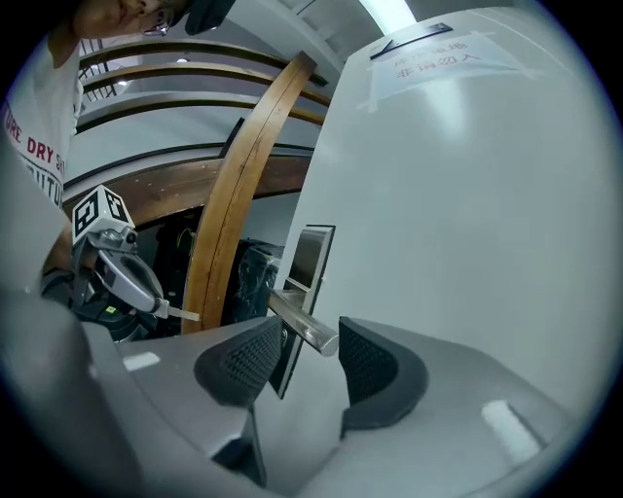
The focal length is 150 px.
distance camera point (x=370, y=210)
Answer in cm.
Roughly 17.1 cm from the viewpoint.
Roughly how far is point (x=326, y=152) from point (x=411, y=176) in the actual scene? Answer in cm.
That's roughly 19.3 cm.
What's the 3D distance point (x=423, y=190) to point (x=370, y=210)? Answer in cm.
Roughly 6.5 cm in a straight line.
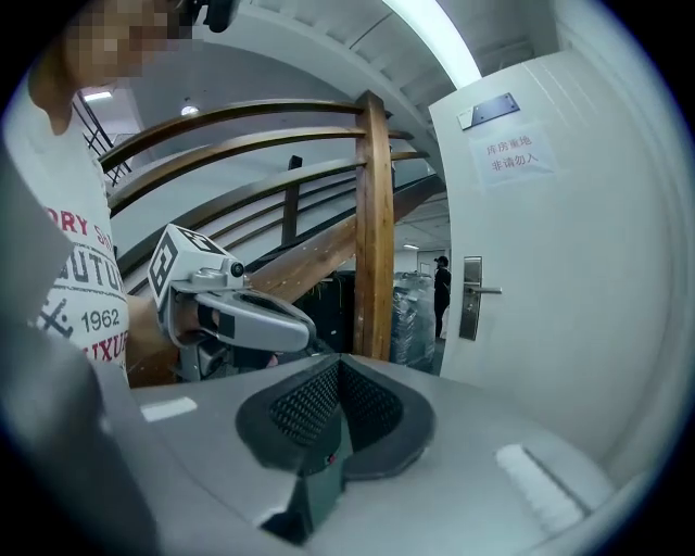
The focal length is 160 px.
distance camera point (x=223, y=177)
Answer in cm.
Roughly 148.8 cm from the viewpoint.
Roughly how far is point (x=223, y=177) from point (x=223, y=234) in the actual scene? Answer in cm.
That's roughly 69.8 cm.
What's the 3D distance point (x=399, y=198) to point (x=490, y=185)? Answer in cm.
Roughly 78.5 cm in a straight line.
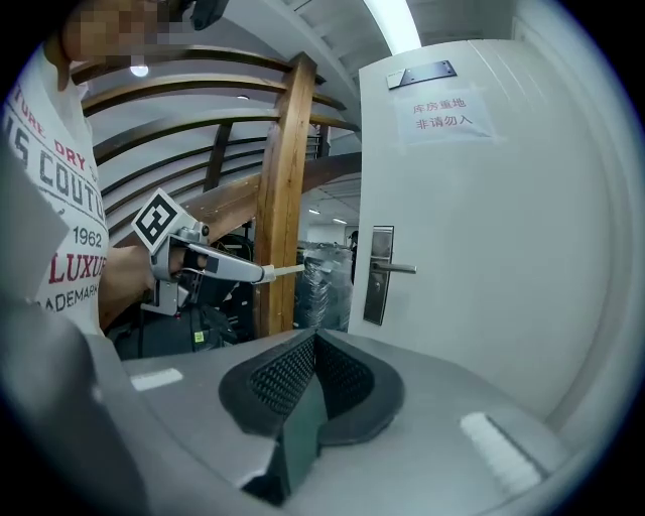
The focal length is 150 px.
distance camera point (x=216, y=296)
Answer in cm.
Roughly 20.5 cm from the viewpoint.
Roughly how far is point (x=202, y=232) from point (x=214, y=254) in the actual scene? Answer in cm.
That's roughly 7.0 cm.
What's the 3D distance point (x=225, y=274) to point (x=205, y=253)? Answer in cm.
Roughly 3.7 cm in a straight line.
